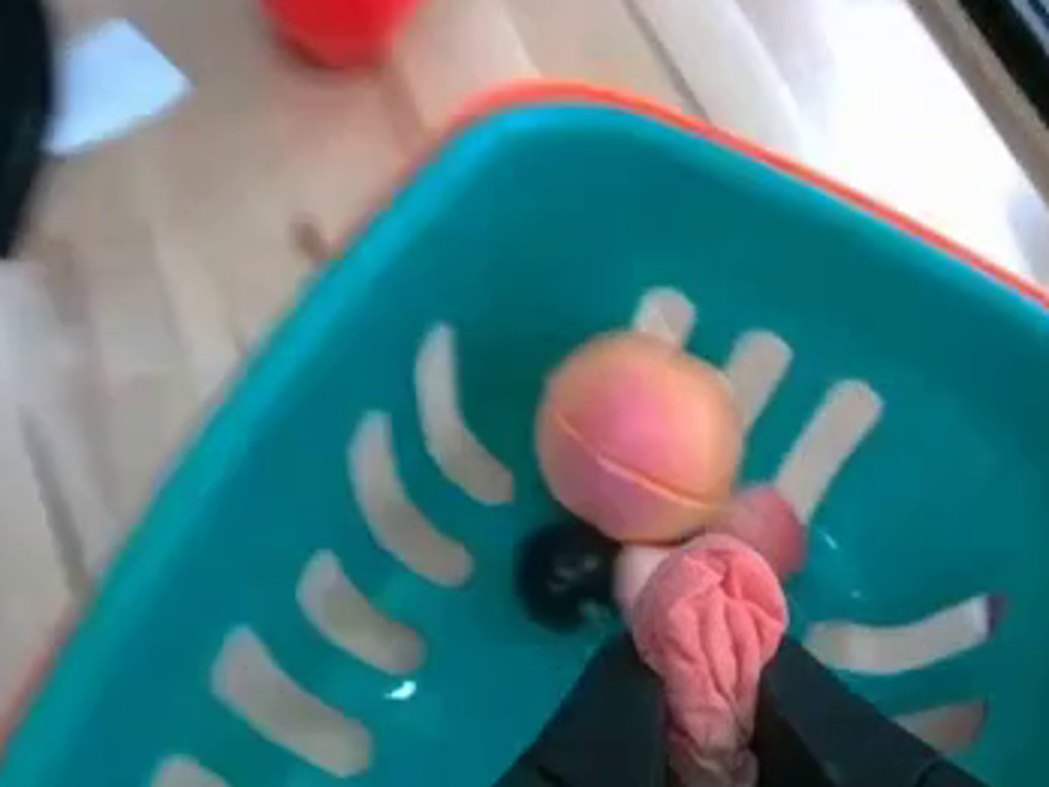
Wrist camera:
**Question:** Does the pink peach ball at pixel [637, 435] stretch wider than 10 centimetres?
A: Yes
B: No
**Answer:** B

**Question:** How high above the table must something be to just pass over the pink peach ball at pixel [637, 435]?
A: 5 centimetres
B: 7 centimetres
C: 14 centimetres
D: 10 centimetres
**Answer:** A

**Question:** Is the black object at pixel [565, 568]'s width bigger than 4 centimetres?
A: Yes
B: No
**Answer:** B

